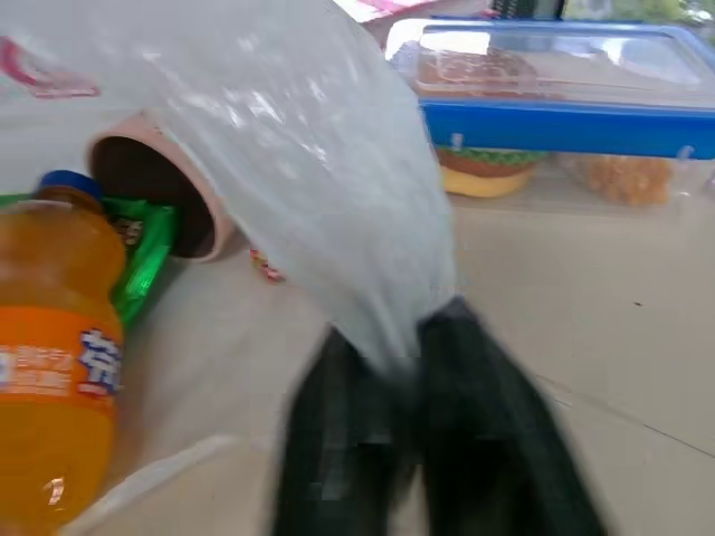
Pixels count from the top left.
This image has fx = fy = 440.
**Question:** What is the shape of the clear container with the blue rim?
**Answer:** Rectangular with rounded corners

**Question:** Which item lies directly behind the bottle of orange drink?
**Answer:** A shiny green packet lies directly behind the bottle.

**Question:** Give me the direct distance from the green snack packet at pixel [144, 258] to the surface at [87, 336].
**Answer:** 6.6 cm

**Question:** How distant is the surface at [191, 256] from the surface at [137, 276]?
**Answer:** 3.2 cm

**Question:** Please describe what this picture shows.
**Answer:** A dark two-fingered gripper pinches a translucent white plastic bag above a pale surface, with an orange drink bottle, a green packet, a tipped-over pink cup and a clear blue-rimmed container nearby.

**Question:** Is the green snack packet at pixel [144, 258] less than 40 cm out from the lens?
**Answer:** yes

